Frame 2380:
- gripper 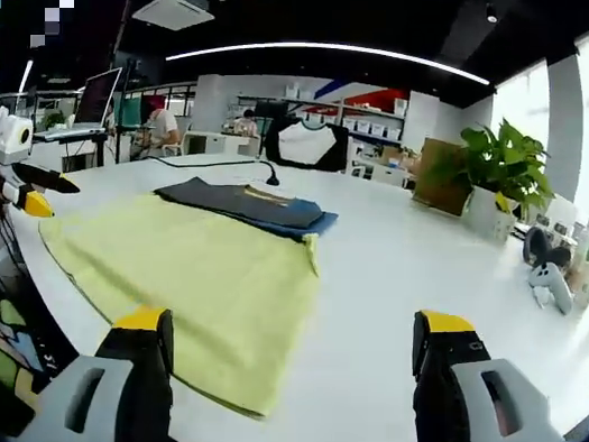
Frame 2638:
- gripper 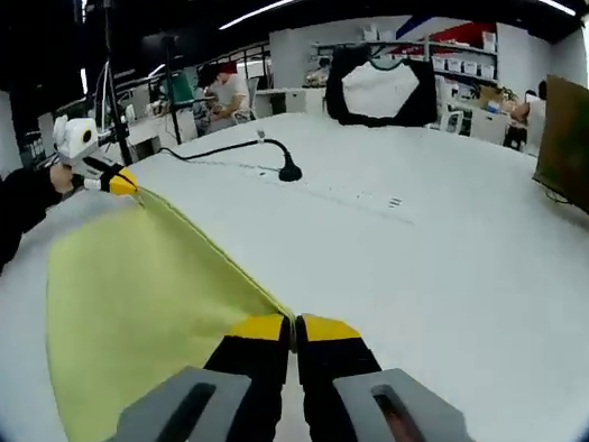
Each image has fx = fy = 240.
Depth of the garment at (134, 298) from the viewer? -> It's 0.17 meters away.
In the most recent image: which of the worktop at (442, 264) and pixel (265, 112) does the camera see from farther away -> The more distant is pixel (265, 112).
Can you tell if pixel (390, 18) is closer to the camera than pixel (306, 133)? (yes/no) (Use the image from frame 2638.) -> No
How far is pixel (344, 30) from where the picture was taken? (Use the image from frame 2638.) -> Depth: 4.07 meters.
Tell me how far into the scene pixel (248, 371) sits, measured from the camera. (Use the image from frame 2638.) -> Roughly 0.06 meters.
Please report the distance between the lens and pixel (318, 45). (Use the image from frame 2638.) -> Approximately 4.58 meters.
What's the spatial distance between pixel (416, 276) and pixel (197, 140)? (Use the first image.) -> About 4.20 meters.
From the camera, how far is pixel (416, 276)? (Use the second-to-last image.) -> Its depth is about 0.28 meters.
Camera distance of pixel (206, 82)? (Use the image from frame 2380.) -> Its depth is about 5.73 meters.
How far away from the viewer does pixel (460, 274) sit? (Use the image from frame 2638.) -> About 0.17 meters.
